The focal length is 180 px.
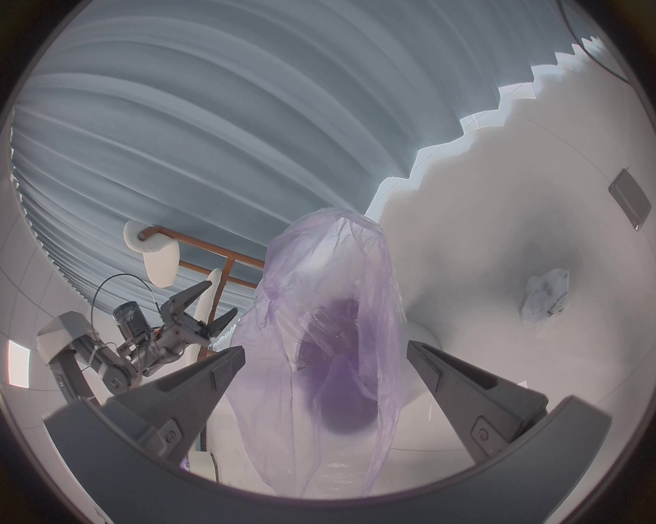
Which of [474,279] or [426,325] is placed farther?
[426,325]

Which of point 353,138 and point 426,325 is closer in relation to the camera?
point 426,325

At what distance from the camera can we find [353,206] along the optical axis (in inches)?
24.33

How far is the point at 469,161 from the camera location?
1.255ft

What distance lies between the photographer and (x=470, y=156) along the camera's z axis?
0.381 meters

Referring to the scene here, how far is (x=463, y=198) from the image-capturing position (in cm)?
37.9

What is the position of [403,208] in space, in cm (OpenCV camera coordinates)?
(25.0, -17.8, 54.5)

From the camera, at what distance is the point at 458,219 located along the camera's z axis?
1.247 ft

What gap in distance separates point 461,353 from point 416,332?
0.382 ft

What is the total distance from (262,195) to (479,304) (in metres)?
0.686

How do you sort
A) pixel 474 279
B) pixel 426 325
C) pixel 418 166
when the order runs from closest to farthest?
pixel 474 279 → pixel 426 325 → pixel 418 166

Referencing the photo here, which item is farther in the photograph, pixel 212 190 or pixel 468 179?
pixel 212 190

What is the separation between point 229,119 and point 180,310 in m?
0.464

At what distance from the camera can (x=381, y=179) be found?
611 mm

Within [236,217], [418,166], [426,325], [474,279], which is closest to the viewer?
[474,279]

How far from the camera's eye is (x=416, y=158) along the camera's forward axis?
51.7 cm

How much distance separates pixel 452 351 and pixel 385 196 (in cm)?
55.4

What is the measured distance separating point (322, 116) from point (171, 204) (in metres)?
0.616

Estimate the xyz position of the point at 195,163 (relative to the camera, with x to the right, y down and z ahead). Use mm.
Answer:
(-419, -316, 437)

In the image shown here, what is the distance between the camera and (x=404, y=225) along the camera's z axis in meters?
0.522

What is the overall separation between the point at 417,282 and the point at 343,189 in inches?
14.72

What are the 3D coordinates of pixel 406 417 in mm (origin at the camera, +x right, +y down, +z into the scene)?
(180, 355, 304)

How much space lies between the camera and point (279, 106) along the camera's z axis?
39.2 cm
